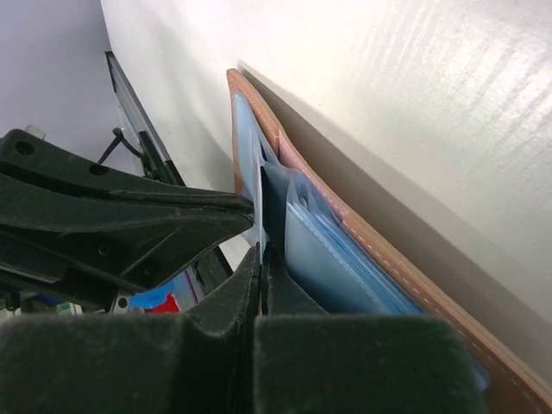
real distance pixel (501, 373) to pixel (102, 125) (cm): 70.6
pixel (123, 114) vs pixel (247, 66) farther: pixel (123, 114)
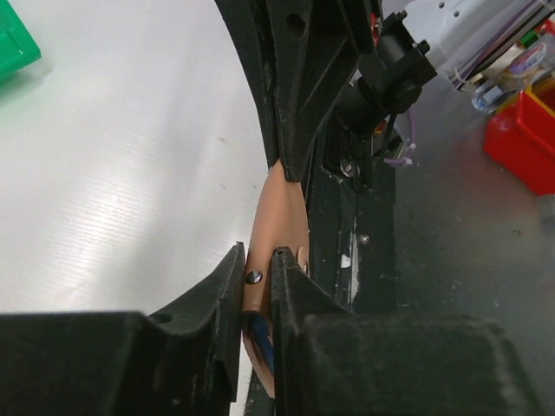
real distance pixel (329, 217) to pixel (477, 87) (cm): 54.9
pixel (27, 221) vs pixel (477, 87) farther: pixel (477, 87)
